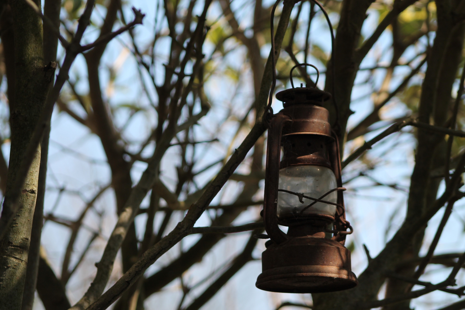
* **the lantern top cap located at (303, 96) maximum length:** 6 centimetres
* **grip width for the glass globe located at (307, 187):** 7 centimetres
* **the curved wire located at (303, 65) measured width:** 3 centimetres
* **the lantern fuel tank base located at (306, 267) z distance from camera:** 69 centimetres
